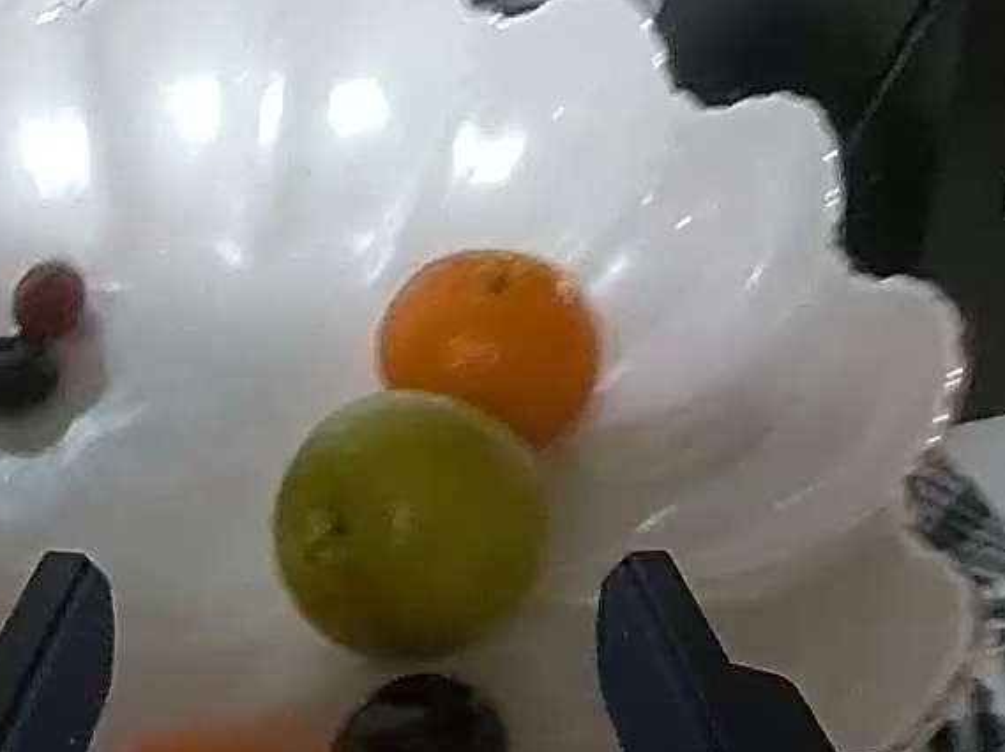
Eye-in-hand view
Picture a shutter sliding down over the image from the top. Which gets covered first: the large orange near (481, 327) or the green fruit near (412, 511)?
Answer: The large orange.
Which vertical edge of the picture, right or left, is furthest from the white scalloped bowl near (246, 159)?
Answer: Right.
